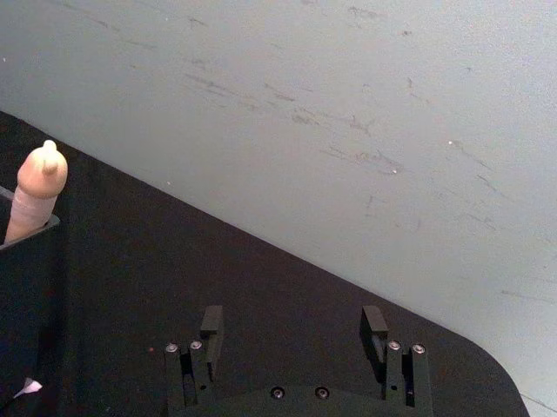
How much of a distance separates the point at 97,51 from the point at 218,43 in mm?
169

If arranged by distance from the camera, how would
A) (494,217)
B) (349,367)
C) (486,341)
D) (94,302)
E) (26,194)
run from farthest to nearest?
1. (486,341)
2. (494,217)
3. (349,367)
4. (94,302)
5. (26,194)

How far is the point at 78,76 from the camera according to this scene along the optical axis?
452mm

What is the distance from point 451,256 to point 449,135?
0.468ft

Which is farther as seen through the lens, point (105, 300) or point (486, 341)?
point (486, 341)

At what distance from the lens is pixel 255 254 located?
1.352ft

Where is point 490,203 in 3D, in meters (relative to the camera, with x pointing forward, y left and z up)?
(0.367, -0.231, 0.005)

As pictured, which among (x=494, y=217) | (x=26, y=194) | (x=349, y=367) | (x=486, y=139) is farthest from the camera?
(x=494, y=217)

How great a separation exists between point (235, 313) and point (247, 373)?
0.060 metres

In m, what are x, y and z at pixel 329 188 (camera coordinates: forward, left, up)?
(0.412, -0.063, 0.024)

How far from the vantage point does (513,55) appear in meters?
0.314

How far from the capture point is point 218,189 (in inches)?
17.91

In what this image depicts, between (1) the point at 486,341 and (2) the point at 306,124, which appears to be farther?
(1) the point at 486,341

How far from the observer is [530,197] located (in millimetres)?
353

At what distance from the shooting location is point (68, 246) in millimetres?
328

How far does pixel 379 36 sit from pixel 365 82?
46 mm

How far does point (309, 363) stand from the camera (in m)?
0.314

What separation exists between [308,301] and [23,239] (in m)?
0.285

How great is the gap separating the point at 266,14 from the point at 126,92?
0.682 ft

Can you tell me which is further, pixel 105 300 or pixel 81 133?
pixel 81 133

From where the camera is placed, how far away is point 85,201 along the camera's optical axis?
0.390 m

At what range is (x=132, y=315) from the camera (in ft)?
0.958

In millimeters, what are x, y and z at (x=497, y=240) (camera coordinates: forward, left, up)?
(378, -246, -35)
